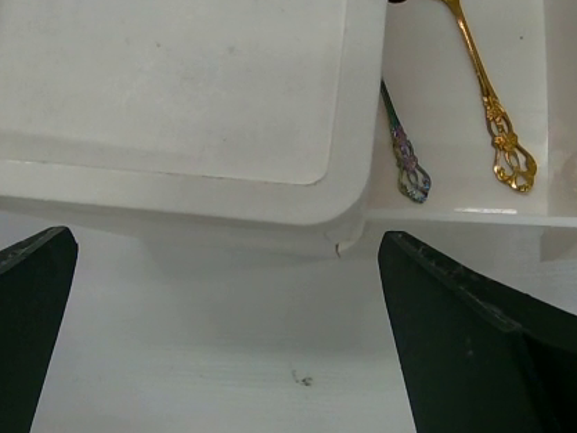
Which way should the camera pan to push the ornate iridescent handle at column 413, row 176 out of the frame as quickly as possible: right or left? Left
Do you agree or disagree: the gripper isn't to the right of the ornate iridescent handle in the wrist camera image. Agree
